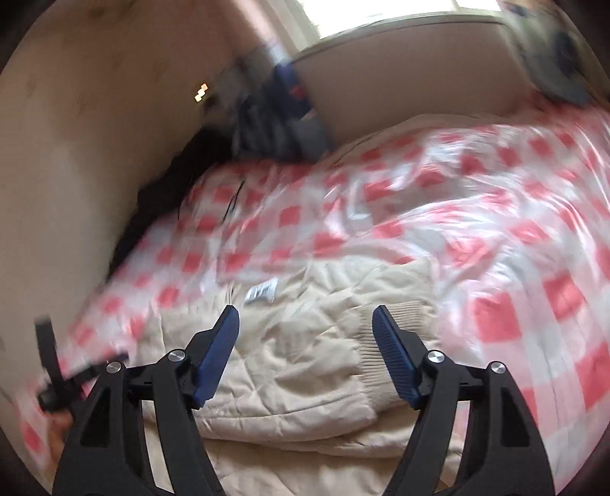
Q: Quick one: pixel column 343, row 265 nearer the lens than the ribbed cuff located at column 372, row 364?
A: no
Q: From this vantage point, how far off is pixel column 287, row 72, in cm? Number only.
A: 62.6
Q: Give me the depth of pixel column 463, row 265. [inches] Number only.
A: 9.5
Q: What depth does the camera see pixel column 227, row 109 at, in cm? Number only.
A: 71.9
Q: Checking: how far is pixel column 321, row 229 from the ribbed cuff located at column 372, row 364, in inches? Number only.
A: 12.7
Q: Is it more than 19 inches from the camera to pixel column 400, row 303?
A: no
